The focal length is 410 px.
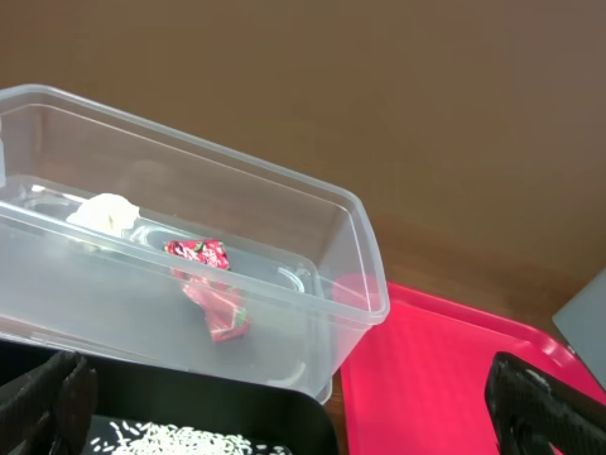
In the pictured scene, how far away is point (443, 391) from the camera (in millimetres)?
364

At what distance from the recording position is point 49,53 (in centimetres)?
51.9

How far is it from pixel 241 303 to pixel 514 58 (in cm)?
51.2

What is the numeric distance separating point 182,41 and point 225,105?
0.095 m

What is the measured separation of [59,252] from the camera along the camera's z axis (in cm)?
22.1

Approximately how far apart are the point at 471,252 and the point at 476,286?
11.4 cm

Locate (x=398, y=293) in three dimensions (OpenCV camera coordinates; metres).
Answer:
(0.105, 0.073, 0.456)

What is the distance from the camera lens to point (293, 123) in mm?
577

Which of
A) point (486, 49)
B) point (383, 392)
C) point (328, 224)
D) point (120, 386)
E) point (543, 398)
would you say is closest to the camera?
point (543, 398)

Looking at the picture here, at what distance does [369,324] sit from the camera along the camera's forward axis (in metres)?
0.245

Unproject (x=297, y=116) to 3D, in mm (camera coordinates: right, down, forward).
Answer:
(-8, -154, 573)

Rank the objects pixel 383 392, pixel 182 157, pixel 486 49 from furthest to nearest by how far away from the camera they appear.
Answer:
pixel 486 49
pixel 182 157
pixel 383 392

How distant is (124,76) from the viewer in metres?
0.537

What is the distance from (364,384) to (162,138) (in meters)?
0.278

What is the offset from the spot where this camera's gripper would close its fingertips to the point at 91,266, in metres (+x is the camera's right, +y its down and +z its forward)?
(-0.116, -0.012, 0.133)

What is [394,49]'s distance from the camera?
533 millimetres

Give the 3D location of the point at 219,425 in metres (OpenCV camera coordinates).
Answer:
(-0.052, 0.123, 0.253)

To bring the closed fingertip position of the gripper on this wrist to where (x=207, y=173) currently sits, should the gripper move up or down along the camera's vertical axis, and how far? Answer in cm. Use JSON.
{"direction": "up", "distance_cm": 8.5}

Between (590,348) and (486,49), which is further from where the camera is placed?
(486,49)

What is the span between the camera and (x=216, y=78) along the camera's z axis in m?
0.543

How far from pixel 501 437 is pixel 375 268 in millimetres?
199

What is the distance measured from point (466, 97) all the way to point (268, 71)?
0.274m

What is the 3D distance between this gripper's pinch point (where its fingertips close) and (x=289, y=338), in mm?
169

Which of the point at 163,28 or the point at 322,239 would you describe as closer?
the point at 322,239

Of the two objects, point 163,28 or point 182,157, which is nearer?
point 182,157

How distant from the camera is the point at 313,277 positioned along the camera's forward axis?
1.387 ft

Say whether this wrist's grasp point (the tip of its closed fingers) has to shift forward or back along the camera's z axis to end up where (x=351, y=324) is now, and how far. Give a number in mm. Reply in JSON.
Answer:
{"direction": "forward", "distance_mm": 152}
